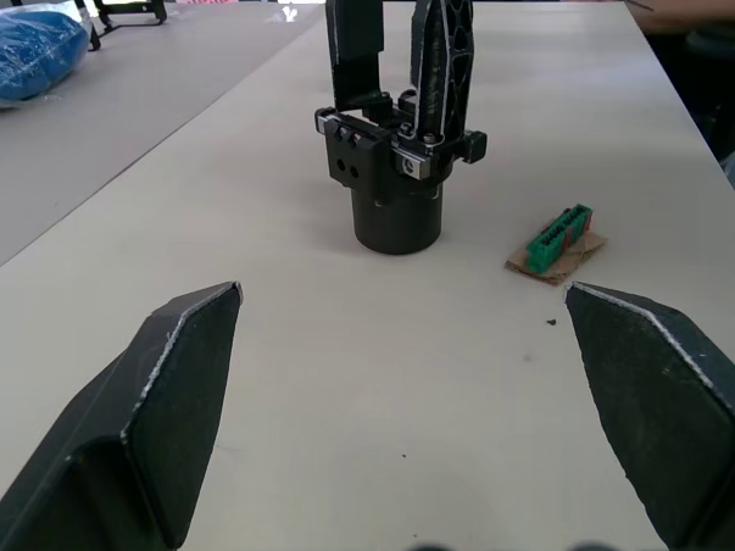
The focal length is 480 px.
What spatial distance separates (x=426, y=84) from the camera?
199 mm

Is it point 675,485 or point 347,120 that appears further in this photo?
point 347,120

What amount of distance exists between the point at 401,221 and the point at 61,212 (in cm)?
22.8

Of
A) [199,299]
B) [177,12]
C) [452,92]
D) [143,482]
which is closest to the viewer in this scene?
[143,482]

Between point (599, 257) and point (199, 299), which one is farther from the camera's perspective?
point (599, 257)

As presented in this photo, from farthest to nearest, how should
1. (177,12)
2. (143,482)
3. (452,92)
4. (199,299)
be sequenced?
(177,12) → (452,92) → (199,299) → (143,482)

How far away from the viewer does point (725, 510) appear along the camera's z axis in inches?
2.42

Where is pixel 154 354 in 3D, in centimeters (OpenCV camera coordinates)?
(-3.0, 1.1, 6.7)

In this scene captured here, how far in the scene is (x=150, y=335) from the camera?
0.232ft

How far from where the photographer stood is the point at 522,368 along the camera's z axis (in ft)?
0.603

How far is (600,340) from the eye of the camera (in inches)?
3.37

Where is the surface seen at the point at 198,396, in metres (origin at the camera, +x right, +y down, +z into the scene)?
(-0.027, 0.020, 0.077)

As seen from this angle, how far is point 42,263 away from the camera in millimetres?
263

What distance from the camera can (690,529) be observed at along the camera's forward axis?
0.219 feet

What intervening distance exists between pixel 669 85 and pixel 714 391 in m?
0.424

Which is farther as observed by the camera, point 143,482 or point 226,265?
point 226,265

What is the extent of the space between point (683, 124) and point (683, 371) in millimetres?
345

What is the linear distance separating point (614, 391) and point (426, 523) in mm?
83

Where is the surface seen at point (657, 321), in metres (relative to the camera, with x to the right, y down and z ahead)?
(0.046, 0.007, 0.075)

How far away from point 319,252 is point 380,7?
0.397 ft

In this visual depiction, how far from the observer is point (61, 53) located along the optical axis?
0.476m

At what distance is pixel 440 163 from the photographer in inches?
8.56

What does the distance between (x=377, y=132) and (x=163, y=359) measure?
0.577ft
